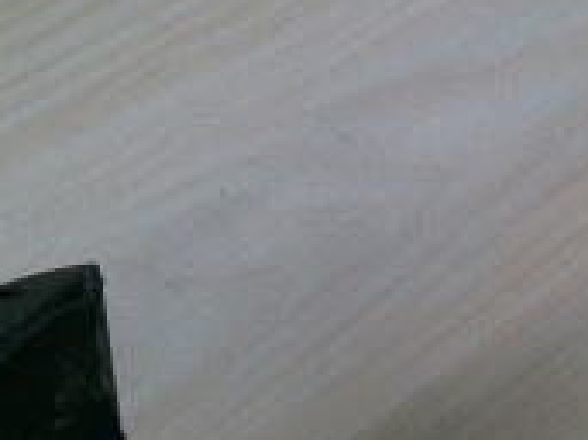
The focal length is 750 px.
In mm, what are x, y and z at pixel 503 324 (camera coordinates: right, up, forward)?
(41, -20, 140)

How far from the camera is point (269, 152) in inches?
6.26

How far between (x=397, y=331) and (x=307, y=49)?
64mm

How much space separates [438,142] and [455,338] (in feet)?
0.135

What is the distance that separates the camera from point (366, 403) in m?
0.140

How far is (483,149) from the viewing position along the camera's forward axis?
15.2cm

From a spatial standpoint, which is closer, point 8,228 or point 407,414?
point 407,414

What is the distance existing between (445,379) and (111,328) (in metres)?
0.066

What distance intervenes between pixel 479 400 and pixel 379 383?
0.019m

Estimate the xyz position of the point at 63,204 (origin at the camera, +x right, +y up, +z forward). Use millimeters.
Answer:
(-45, 3, 162)

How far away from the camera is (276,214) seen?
15.4cm

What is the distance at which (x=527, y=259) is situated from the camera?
14.4 cm

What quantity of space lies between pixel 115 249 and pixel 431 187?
0.064m

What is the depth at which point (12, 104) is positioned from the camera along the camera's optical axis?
0.560 feet

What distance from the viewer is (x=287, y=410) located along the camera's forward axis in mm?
142

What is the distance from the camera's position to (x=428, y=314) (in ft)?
0.470

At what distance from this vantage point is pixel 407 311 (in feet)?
0.473

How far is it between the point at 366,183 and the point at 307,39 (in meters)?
0.035

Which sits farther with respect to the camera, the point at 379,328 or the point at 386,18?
the point at 386,18

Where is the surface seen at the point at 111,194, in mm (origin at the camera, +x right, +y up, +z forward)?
(-36, 5, 161)

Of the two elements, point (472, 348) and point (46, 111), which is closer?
point (472, 348)
